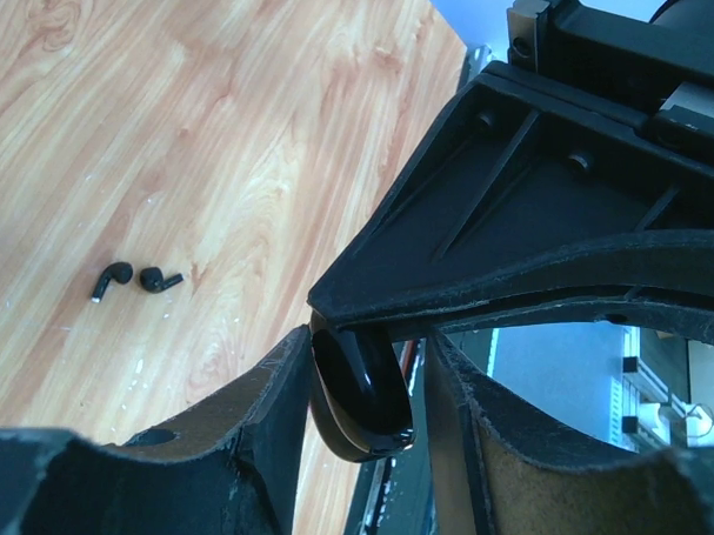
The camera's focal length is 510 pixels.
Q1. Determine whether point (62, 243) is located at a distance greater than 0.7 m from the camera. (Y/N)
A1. N

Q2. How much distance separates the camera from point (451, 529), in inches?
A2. Approximately 3.7 in.

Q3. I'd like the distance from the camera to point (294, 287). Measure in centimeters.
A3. Looks like 43.5 cm.

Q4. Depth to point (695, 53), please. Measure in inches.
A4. Approximately 4.4 in.

